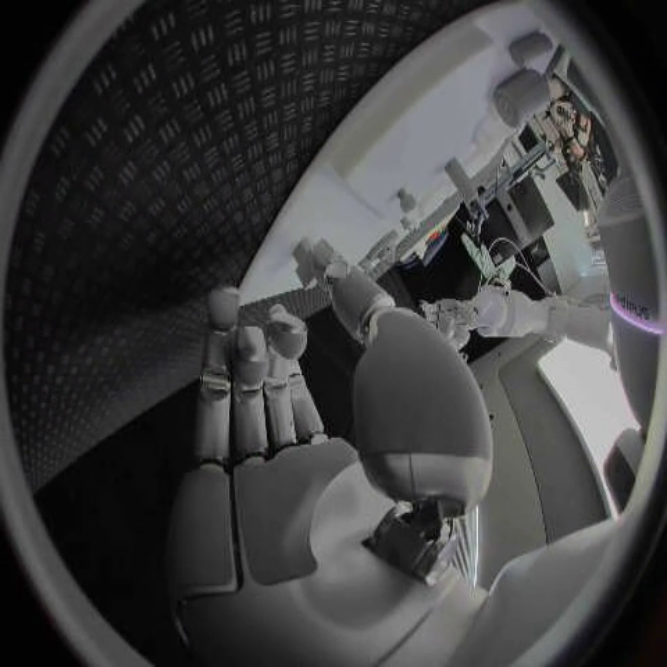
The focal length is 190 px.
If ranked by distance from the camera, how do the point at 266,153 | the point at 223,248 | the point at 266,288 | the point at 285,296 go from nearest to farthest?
the point at 266,153 < the point at 223,248 < the point at 266,288 < the point at 285,296

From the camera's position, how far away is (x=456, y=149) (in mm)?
109

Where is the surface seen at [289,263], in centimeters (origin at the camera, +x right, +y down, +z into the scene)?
(-3.1, -4.6, 14.8)

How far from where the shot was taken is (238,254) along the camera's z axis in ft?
0.340

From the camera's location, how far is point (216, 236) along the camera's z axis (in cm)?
8.1

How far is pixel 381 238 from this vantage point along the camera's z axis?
10.35 inches

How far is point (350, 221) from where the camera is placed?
153mm

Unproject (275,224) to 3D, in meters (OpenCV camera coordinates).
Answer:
(-0.031, -0.052, 0.102)

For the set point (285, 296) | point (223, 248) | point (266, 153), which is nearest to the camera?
point (266, 153)

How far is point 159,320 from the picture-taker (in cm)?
8.8

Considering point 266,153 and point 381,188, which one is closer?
point 266,153

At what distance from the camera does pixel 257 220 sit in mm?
93

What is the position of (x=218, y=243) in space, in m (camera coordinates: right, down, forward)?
(-0.058, -0.038, 0.086)

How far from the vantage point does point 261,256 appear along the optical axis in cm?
11.3

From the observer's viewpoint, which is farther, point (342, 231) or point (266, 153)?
point (342, 231)

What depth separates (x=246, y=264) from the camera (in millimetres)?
117

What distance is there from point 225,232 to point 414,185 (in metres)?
0.148

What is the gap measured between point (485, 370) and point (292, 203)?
3.148m

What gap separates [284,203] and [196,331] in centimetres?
10.6

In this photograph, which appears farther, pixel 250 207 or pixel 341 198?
pixel 341 198

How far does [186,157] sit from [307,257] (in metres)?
0.090

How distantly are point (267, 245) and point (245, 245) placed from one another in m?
0.014
